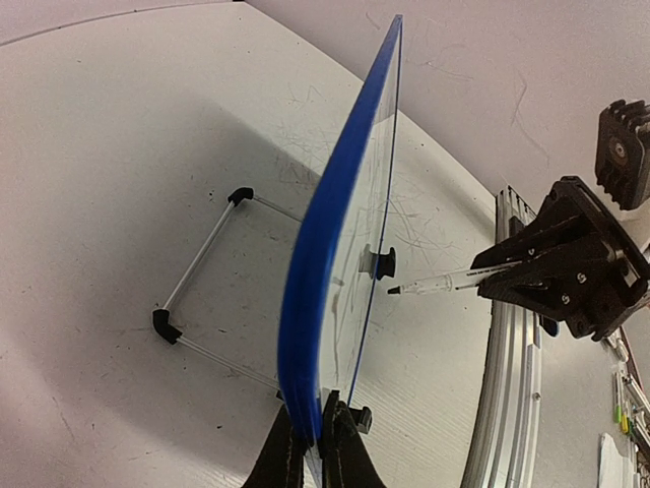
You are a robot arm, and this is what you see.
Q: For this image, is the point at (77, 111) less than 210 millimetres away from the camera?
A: no
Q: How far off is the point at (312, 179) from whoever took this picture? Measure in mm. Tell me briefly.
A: Its depth is about 385 millimetres.
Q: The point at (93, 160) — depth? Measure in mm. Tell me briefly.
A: The point at (93, 160) sits about 257 millimetres away.
